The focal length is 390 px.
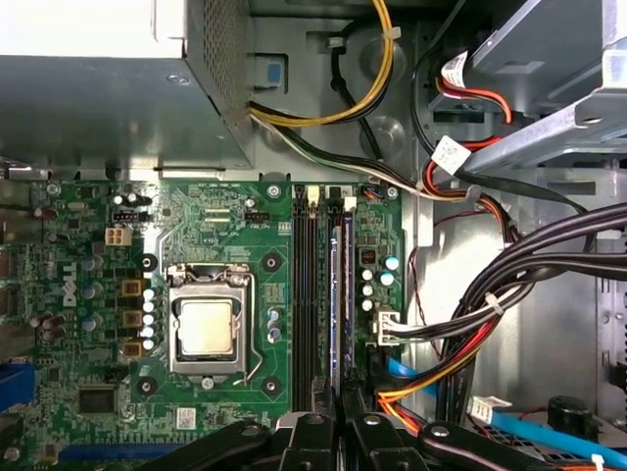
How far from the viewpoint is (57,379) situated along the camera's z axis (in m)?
0.23

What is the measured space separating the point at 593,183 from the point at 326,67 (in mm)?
168

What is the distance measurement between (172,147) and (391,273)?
14.2 centimetres

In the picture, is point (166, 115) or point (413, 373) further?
point (413, 373)

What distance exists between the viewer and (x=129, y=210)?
233 mm

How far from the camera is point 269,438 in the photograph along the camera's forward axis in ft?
0.33

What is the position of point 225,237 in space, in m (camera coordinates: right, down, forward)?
(-0.052, -0.002, 0.236)

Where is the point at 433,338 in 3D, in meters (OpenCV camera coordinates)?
(0.061, 0.049, 0.195)

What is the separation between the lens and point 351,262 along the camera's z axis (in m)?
0.22

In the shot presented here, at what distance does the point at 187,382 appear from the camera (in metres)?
0.23

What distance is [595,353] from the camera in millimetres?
264

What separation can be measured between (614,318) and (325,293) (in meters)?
0.20

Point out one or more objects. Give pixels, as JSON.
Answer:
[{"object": "ram", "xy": [339, 285]}]

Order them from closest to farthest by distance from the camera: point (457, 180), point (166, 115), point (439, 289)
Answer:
point (166, 115)
point (457, 180)
point (439, 289)

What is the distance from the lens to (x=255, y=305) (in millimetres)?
236

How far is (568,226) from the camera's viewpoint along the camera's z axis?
0.568ft

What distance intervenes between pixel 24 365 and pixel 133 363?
0.06 meters
